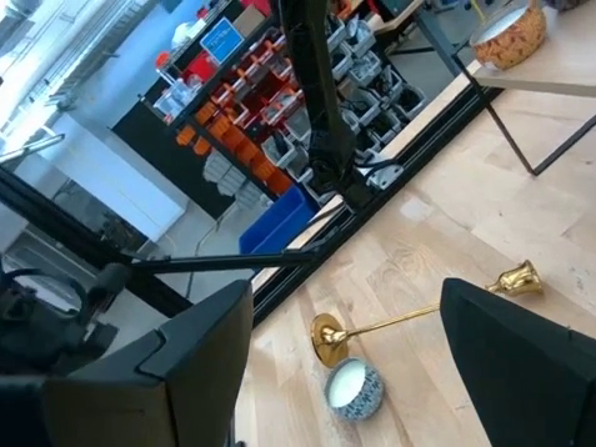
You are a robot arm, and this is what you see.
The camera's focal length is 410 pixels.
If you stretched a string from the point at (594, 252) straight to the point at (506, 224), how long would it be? 0.4 ft
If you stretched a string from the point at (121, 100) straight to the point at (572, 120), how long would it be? 15.9 ft
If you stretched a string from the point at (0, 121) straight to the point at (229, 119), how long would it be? 9.3 ft
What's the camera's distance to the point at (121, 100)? 15.0 ft
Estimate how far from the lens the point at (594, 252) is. 1.2 ft
